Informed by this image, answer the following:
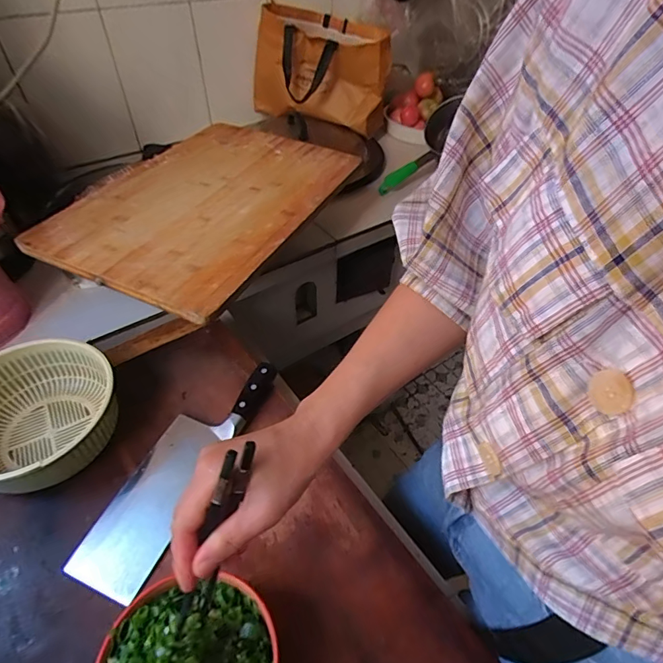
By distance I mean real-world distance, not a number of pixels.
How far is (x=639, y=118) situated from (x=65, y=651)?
0.599m

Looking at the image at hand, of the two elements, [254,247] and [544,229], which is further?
[254,247]

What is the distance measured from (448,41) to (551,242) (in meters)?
1.447

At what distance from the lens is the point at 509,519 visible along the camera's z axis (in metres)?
0.286

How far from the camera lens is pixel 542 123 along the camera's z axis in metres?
0.220

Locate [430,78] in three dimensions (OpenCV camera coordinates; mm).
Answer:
(284, -726, 1277)

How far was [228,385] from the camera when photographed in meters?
0.645

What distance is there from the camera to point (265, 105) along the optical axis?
1.272 metres

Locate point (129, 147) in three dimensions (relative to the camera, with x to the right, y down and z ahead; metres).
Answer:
(-0.636, -0.579, 1.413)

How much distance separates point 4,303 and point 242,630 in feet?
1.943

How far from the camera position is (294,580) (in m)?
0.470

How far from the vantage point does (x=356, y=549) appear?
490 mm

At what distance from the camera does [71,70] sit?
3.456ft

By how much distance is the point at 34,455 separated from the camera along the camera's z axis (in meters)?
0.560

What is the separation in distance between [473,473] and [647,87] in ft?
0.720

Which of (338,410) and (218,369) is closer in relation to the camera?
(338,410)

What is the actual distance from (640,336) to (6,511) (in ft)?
2.056

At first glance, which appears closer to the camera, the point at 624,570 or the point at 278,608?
the point at 624,570

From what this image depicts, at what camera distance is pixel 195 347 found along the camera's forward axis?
27.11 inches

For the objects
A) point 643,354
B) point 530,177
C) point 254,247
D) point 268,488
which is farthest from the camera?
point 254,247

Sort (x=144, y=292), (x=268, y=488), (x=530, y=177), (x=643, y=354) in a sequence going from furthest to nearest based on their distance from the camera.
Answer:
(x=144, y=292) > (x=268, y=488) > (x=530, y=177) > (x=643, y=354)

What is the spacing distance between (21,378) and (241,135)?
620 millimetres

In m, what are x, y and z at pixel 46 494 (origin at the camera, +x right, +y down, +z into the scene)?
(-0.333, 0.191, 0.517)
